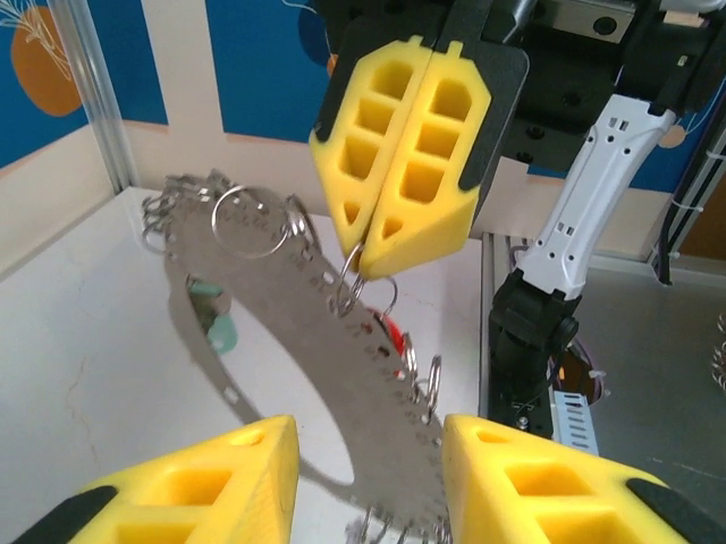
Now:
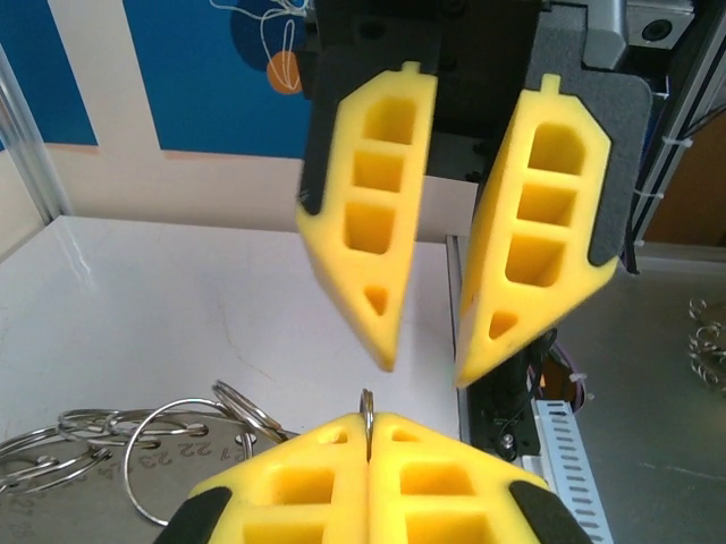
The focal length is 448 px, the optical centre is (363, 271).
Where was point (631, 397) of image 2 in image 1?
[647, 397]
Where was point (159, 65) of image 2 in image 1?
[230, 54]
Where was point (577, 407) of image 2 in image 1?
[593, 401]
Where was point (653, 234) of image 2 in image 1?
[692, 247]
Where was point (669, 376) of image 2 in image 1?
[689, 383]
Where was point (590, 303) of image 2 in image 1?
[618, 307]
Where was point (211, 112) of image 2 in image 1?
[273, 101]
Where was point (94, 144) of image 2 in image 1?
[165, 124]
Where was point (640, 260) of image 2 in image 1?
[674, 271]
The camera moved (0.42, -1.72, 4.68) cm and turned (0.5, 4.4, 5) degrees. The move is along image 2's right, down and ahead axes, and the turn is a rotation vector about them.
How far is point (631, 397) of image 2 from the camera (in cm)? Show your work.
Match in image 1: (647, 397)
Lens distortion: small
With the camera's turn undone = (647, 397) rotated by (-0.5, -4.4, -5) degrees = (611, 373)
Parallax in y = 373 − 397 = -24 px
Pixels from centre = 373 − 271 = 102 px
Depth = (focal length × move down − pixels from centre × move ahead) ÷ parallax = (448 × (-1.72) − 102 × 4.68) ÷ (-24) = (-770.56 − 477.36) ÷ (-24) = -1247.92 ÷ (-24) = 52.0 cm
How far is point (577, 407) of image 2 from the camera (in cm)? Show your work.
Match in image 1: (593, 401)
Lens distortion: small
With the camera's turn undone = (593, 401) rotated by (-0.5, -4.4, -5) degrees = (562, 382)
Parallax in y = 382 − 407 = -25 px
Pixels from centre = 382 − 271 = 111 px
Depth = (focal length × move down − pixels from centre × move ahead) ÷ parallax = (448 × (-1.72) − 111 × 4.68) ÷ (-25) = (-770.56 − 519.48) ÷ (-25) = -1290.04 ÷ (-25) = 51.6 cm
